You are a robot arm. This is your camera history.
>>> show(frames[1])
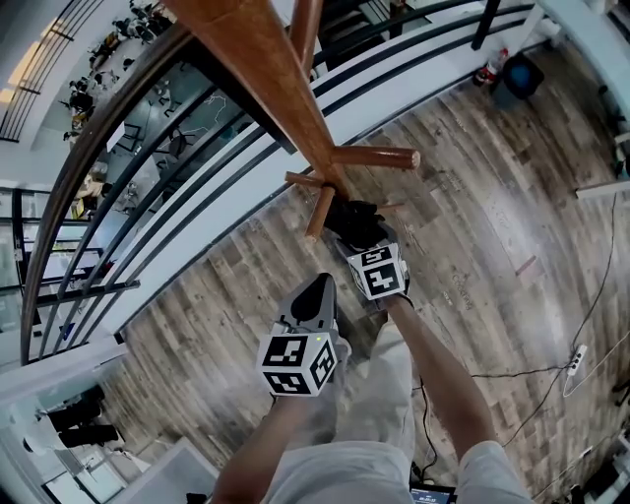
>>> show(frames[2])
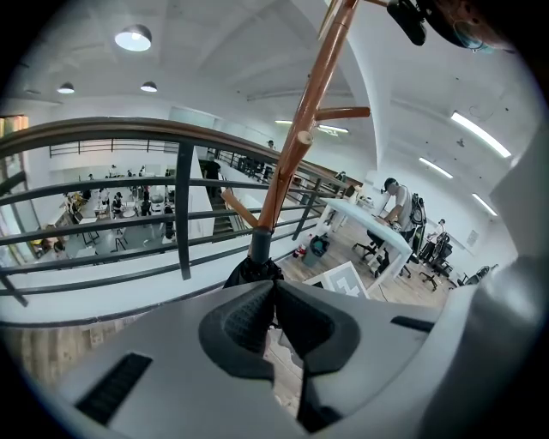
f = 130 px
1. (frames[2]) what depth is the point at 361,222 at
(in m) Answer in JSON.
{"value_m": 1.29}
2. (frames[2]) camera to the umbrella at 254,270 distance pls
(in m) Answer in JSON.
{"value_m": 0.23}
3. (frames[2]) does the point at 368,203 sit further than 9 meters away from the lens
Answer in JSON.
{"value": false}
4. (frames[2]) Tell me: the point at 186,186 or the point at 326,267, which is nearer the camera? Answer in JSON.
{"value": "point at 186,186"}
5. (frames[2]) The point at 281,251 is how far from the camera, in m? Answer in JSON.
{"value_m": 1.50}
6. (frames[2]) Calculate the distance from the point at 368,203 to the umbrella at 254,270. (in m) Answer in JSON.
{"value_m": 6.86}
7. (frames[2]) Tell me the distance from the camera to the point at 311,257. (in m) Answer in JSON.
{"value_m": 1.53}
